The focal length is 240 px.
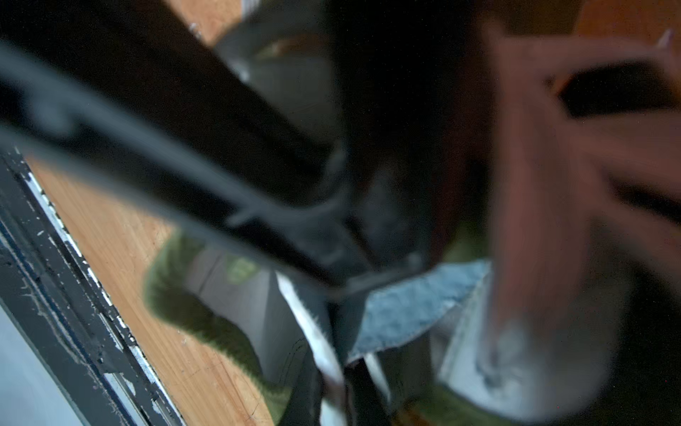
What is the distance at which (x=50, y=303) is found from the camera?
0.669 feet

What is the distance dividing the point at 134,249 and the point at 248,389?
127mm

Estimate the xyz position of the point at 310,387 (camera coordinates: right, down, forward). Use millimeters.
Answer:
(-6, 48, 68)

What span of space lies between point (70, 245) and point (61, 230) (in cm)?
1.2

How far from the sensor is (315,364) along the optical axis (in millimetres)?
77

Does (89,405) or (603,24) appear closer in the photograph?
(603,24)

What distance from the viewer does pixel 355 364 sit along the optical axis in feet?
0.25

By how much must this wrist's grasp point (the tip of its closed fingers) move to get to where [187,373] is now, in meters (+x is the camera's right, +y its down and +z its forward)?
(-0.116, 0.072, 0.095)

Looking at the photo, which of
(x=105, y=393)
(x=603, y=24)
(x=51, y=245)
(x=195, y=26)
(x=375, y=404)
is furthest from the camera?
(x=105, y=393)

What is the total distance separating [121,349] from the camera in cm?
20.5

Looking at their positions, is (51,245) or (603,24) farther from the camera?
(51,245)

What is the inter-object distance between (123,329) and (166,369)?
0.156 feet

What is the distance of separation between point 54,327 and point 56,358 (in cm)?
3.5

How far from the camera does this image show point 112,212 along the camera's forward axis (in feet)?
0.54

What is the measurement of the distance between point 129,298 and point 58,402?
179mm

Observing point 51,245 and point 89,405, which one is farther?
point 89,405

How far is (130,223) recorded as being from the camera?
16.3 centimetres

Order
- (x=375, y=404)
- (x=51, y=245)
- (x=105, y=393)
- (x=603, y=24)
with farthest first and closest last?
(x=105, y=393)
(x=51, y=245)
(x=603, y=24)
(x=375, y=404)

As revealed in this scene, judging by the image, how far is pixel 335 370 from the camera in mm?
76

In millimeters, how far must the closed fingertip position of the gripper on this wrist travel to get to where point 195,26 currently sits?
155

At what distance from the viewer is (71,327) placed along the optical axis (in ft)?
0.69

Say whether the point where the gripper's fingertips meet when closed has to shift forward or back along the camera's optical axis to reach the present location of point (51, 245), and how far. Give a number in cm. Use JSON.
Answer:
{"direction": "forward", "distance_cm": 9.3}

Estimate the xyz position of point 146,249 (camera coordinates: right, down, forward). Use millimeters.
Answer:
(-129, 27, 166)

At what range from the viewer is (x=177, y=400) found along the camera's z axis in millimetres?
201

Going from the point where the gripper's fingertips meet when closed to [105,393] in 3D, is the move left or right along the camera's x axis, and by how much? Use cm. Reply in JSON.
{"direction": "left", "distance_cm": 21.2}

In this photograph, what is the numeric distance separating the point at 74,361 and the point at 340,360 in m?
0.29

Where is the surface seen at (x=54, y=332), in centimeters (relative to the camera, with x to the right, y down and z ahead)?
(-24.8, 10.4, 21.3)
